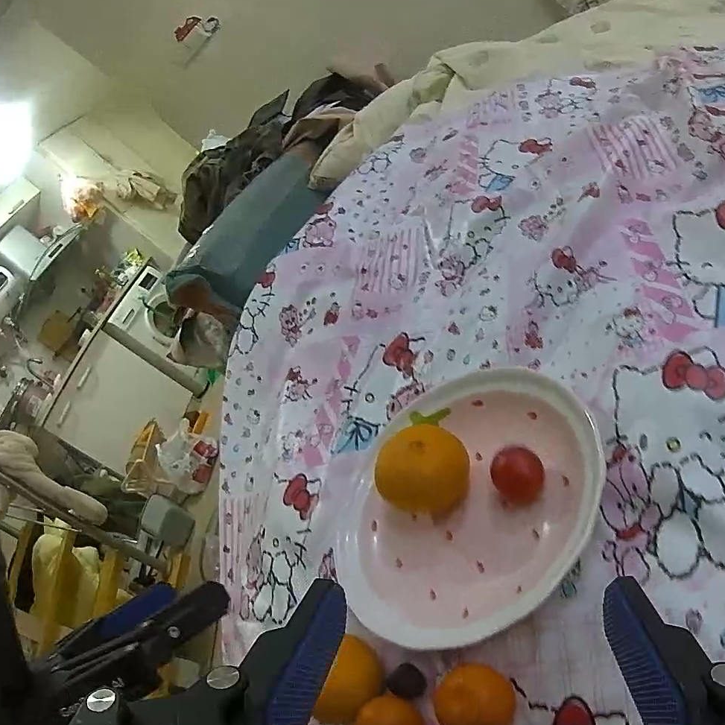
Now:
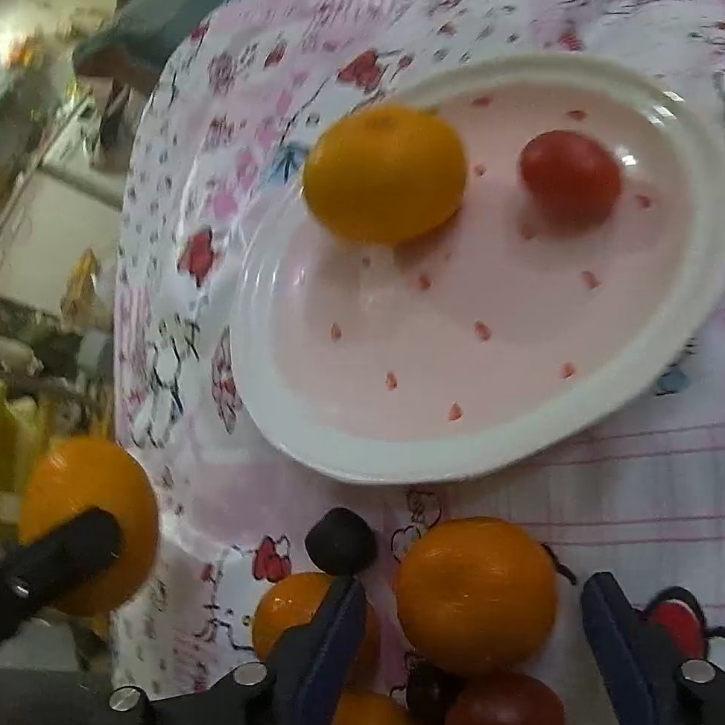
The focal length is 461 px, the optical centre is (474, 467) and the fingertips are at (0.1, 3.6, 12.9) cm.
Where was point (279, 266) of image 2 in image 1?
[361, 518]
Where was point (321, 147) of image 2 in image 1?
[383, 452]
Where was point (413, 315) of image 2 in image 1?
[443, 555]
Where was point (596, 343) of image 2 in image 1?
[534, 572]
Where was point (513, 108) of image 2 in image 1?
[496, 408]
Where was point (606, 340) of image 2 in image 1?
[538, 572]
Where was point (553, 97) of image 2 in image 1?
[519, 402]
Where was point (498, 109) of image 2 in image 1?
[488, 408]
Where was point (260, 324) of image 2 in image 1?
[352, 555]
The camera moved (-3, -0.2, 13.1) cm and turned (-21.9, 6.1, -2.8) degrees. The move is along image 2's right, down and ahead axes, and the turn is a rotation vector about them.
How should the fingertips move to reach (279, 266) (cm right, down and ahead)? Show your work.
Match in image 1: (361, 518)
Lens distortion: too large to triangulate
Depth ≈ 18.0 cm
Right of the camera ≈ -8.8 cm
Down from the camera ≈ -9.1 cm
Offset = (right, down, depth) - fingertips = (-8.8, -9.1, 18.0) - (0.1, 3.6, 12.9) = (-8.9, -12.7, 5.1) cm
Between the fingers? no
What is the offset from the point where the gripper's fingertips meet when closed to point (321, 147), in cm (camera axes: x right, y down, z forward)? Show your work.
Match in image 1: (383, 452)
Lens distortion: too large to triangulate
Depth ≈ 13.2 cm
Right of the camera ≈ -5.6 cm
Down from the camera ≈ -11.8 cm
Offset = (right, down, depth) - fingertips = (-5.6, -11.8, 13.2) - (0.1, 3.6, 12.9) = (-5.7, -15.4, 0.3) cm
Between the fingers? no
